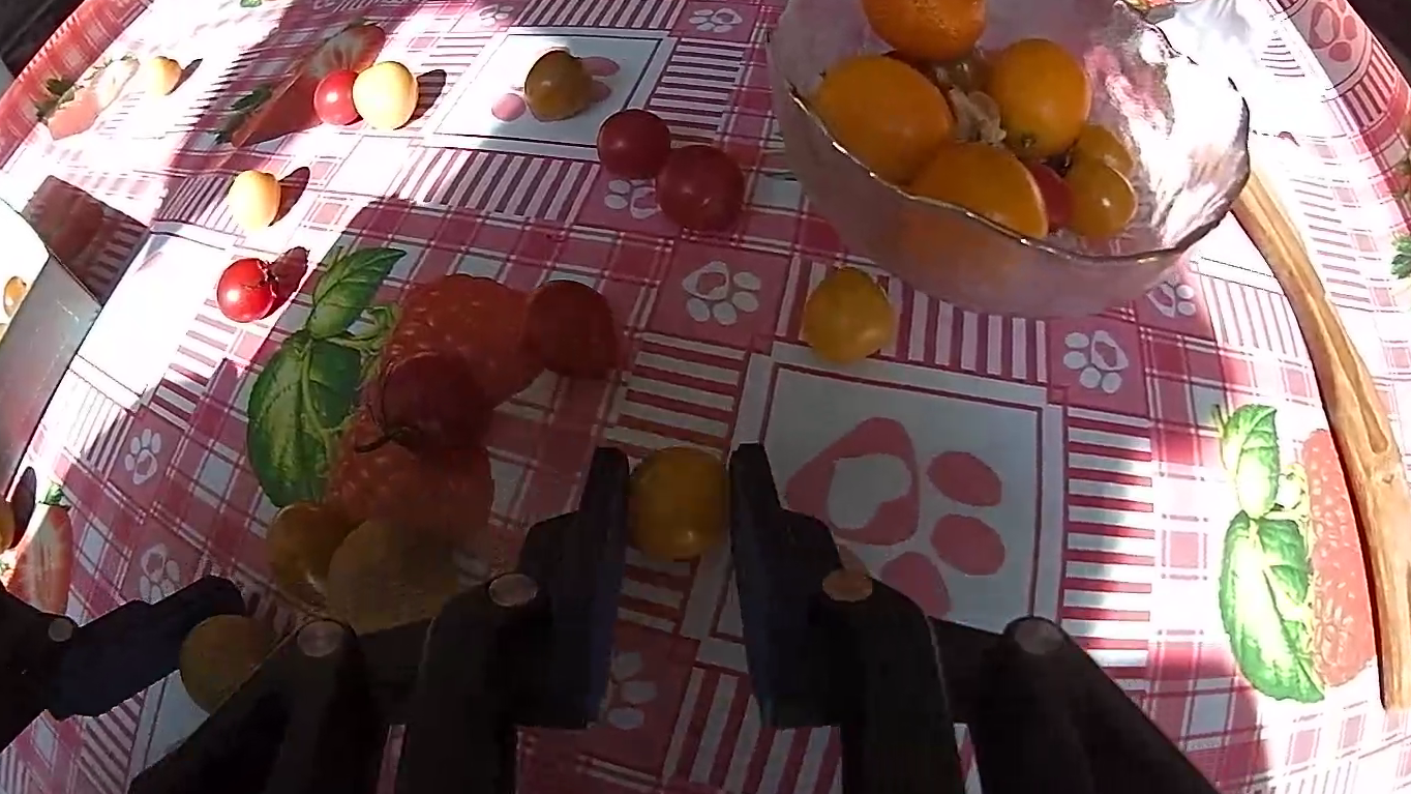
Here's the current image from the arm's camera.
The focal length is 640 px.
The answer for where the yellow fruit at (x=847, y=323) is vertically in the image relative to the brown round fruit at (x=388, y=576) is up.
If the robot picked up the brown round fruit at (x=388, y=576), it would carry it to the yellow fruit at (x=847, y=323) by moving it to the right in the frame.
